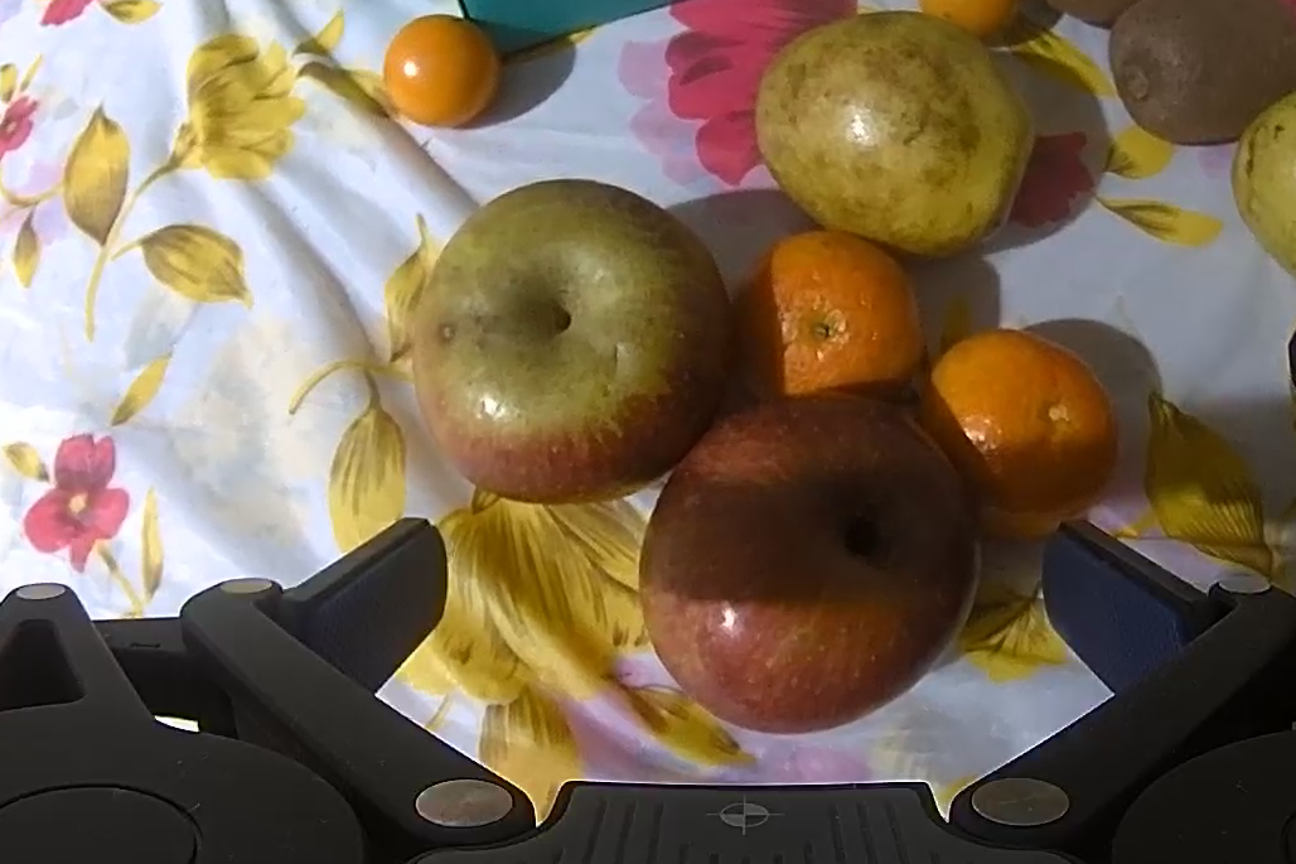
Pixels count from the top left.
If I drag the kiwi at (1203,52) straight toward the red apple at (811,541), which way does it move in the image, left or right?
left

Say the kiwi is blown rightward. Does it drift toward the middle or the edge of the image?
the edge

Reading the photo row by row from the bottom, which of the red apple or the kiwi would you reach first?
the red apple

